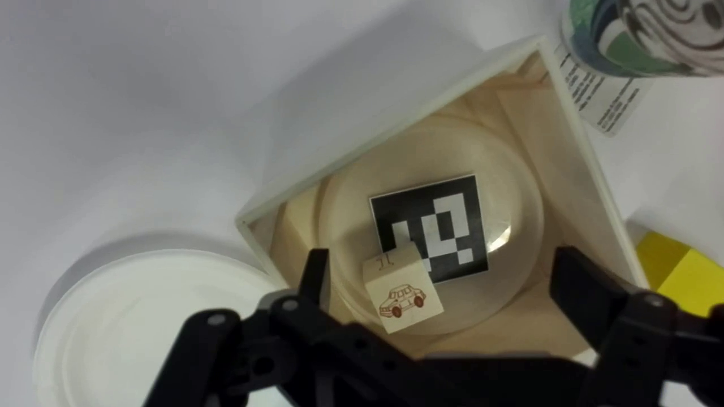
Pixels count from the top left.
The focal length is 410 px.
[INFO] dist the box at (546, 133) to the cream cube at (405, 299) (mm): 101
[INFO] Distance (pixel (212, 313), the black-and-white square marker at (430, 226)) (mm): 126
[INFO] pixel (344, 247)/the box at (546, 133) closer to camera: box at (546, 133)
